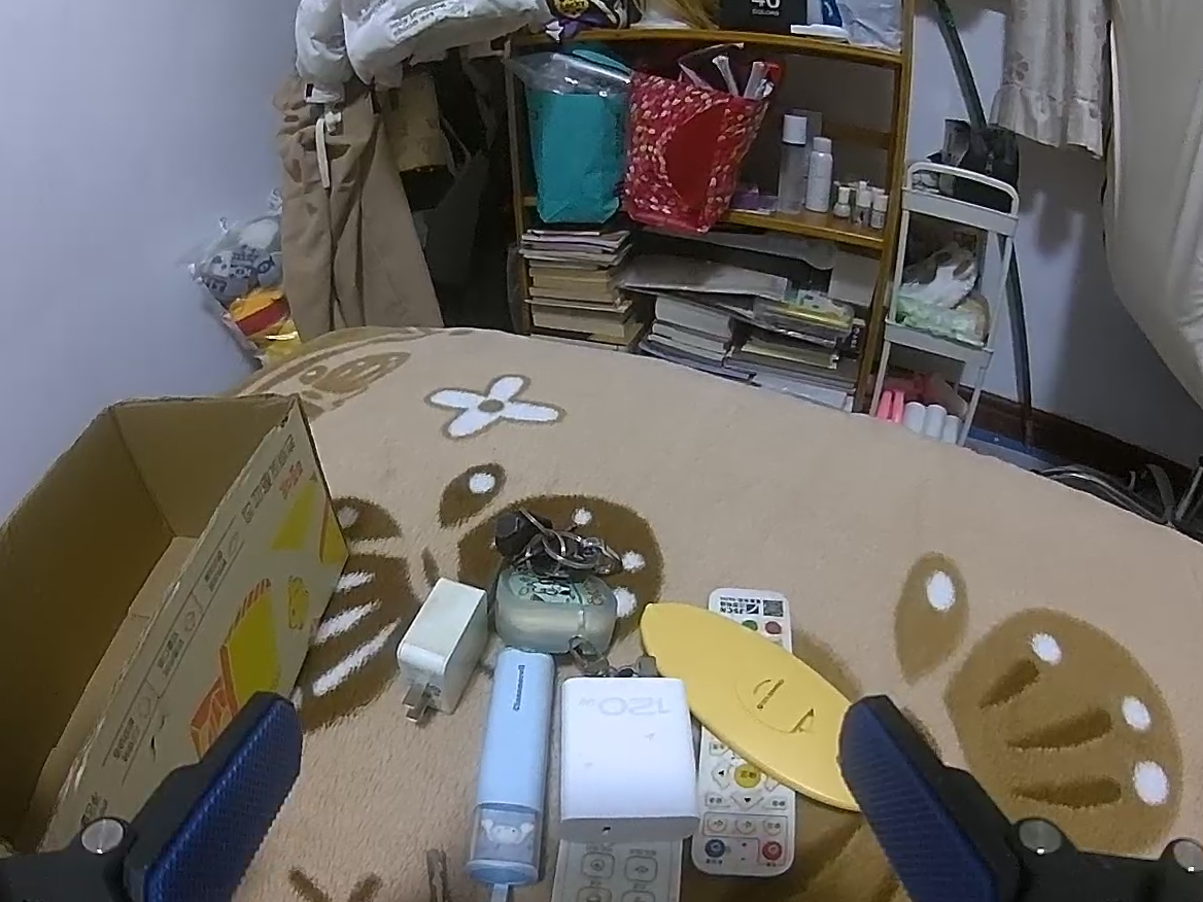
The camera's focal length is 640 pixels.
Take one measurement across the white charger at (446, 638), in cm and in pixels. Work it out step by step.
Real size ≈ 6.7 cm
Endpoints: (408, 715), (472, 587)
Size in pixels = sqrt((472 - 408)^2 + (715 - 587)^2) = 143 px
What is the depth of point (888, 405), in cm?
106.0
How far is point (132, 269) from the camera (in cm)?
95.4
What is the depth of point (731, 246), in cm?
103.2
